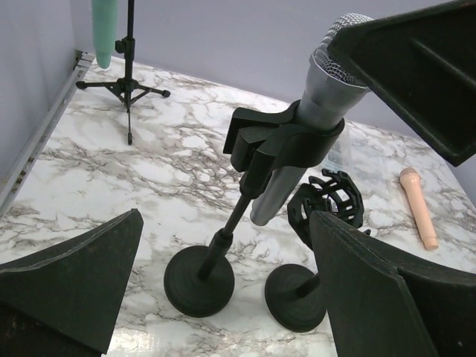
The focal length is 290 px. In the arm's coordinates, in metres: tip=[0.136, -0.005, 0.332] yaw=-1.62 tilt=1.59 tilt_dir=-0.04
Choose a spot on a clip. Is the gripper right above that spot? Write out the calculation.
Clip: pixel (286, 142)
Going straight down, the gripper lands at: (157, 348)
Offset right in the picture ≈ 0.043 m
Offset up in the picture ≈ 0.077 m
Picture right, in the arm's axes = (cos(yaw), sin(yaw)) = (cos(-1.62), sin(-1.62)) = (-0.049, -0.999)
Picture up, in the arm's axes = (-sin(yaw), cos(yaw)) = (0.999, -0.049)
Move = offset right * picture right + offset up * picture up = 0.043 * (-0.049, -0.999) + 0.077 * (0.999, -0.049) = (0.075, -0.047) m
New position = tip + move = (0.136, -0.005) + (0.075, -0.047) = (0.211, -0.052) m
Distance to move = sqrt(0.075^2 + (-0.047)^2) = 0.089 m
Lined up (within 0.02 m)? 0.089 >= 0.02, so no
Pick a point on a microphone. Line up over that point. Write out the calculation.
Microphone: pixel (327, 97)
Going straight down, the gripper lands at: (157, 348)
Offset right in the picture ≈ 0.060 m
Offset up in the picture ≈ 0.091 m
Picture right, in the arm's axes = (cos(yaw), sin(yaw)) = (cos(-1.62), sin(-1.62)) = (-0.049, -0.999)
Picture up, in the arm's axes = (-sin(yaw), cos(yaw)) = (0.999, -0.049)
Move = offset right * picture right + offset up * picture up = 0.060 * (-0.049, -0.999) + 0.091 * (0.999, -0.049) = (0.088, -0.064) m
New position = tip + move = (0.136, -0.005) + (0.088, -0.064) = (0.224, -0.069) m
Distance to move = sqrt(0.088^2 + (-0.064)^2) = 0.109 m
Lined up to begin with (within 0.02 m)? 0.109 >= 0.02, so no
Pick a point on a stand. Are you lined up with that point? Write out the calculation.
Stand: pixel (217, 248)
Going straight down, the gripper lands at: (157, 348)
Offset right in the picture ≈ 0.041 m
Offset up in the picture ≈ 0.085 m
Picture right, in the arm's axes = (cos(yaw), sin(yaw)) = (cos(-1.62), sin(-1.62)) = (-0.049, -0.999)
Picture up, in the arm's axes = (-sin(yaw), cos(yaw)) = (0.999, -0.049)
Move = offset right * picture right + offset up * picture up = 0.041 * (-0.049, -0.999) + 0.085 * (0.999, -0.049) = (0.083, -0.045) m
New position = tip + move = (0.136, -0.005) + (0.083, -0.045) = (0.219, -0.050) m
Distance to move = sqrt(0.083^2 + (-0.045)^2) = 0.094 m
Lined up (within 0.02 m)? 0.094 >= 0.02, so no
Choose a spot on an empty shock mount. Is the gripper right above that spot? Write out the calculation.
Empty shock mount: pixel (331, 196)
Going straight down, the gripper lands at: (157, 348)
Offset right in the picture ≈ 0.176 m
Offset up in the picture ≈ 0.153 m
Picture right, in the arm's axes = (cos(yaw), sin(yaw)) = (cos(-1.62), sin(-1.62)) = (-0.049, -0.999)
Picture up, in the arm's axes = (-sin(yaw), cos(yaw)) = (0.999, -0.049)
Move = offset right * picture right + offset up * picture up = 0.176 * (-0.049, -0.999) + 0.153 * (0.999, -0.049) = (0.144, -0.183) m
New position = tip + move = (0.136, -0.005) + (0.144, -0.183) = (0.280, -0.188) m
Distance to move = sqrt(0.144^2 + (-0.183)^2) = 0.233 m
Lined up (within 0.02 m)? 0.233 >= 0.02, so no
